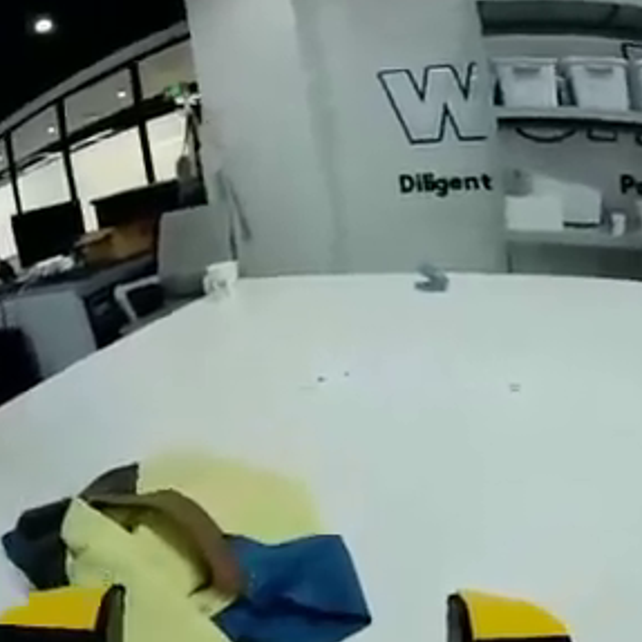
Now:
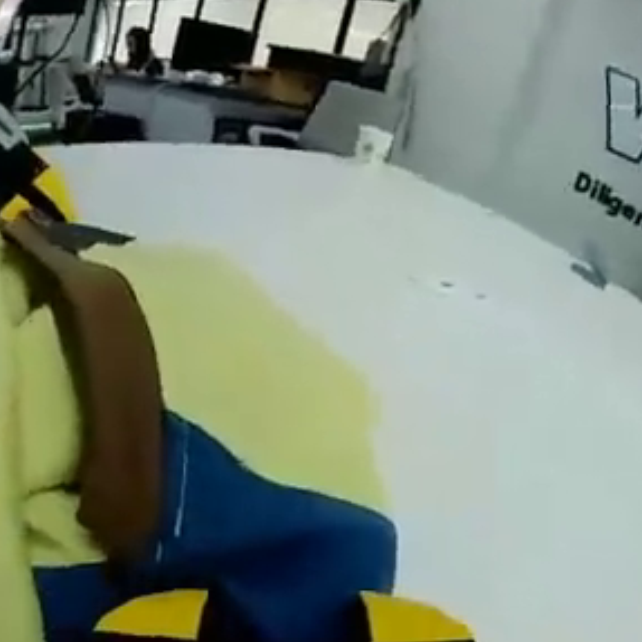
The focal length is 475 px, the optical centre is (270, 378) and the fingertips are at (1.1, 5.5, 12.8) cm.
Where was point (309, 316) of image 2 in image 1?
[247, 454]
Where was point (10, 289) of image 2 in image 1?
[114, 523]
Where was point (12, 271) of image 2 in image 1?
[109, 514]
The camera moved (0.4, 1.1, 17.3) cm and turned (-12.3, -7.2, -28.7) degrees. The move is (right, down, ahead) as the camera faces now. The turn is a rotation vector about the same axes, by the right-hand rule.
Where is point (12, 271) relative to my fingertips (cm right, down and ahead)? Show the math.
Same point in image 1: (109, 514)
Lens distortion: significant, but it mostly cancels in the depth
Without the rotation = (109, 514) rotated by (12.3, 7.2, 28.7) degrees = (155, 336)
Disparity in x = 155 - 12 = 143 px
Pixels from centre = 155 - 270 = -115 px
Depth = (focal length * move right - pixels from centre * move ahead) / disparity = (475 * 0.4 - (-115) * 17.3) / 143 = (190 - (-1989.5)) / 143 = 2179.5 / 143 = 15.2 cm
Right of the camera ≈ -9.4 cm
Down from the camera ≈ -3.9 cm
From the fingertips = (right, down, depth) - fingertips = (-9.4, -3.9, 15.2) - (1.1, 5.5, 12.8) = (-10.5, -9.4, 2.4) cm
Would closing now pinch that exact spot? no
